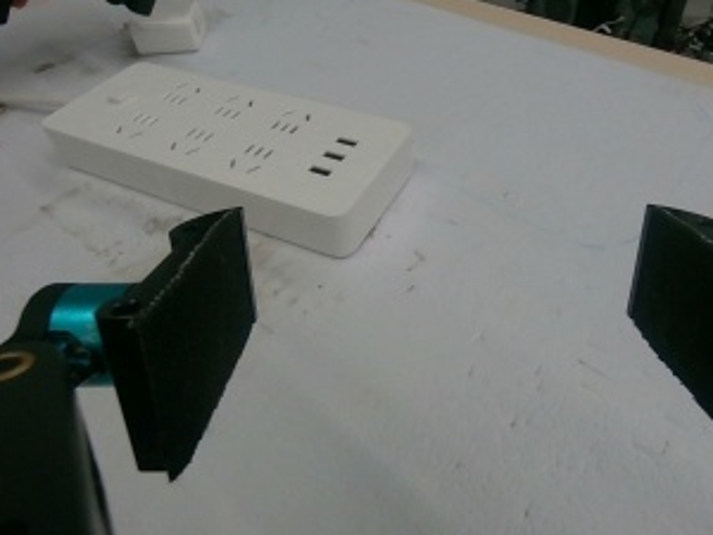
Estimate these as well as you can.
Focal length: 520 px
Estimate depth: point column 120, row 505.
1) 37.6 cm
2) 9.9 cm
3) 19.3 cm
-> 3) 19.3 cm
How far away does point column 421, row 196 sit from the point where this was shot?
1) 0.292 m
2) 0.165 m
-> 1) 0.292 m
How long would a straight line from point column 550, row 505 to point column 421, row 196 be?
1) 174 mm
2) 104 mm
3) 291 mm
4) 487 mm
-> 1) 174 mm
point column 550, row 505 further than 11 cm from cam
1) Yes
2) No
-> 1) Yes
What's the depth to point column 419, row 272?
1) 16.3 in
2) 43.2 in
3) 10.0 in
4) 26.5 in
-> 3) 10.0 in
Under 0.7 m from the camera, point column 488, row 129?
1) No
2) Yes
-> 2) Yes
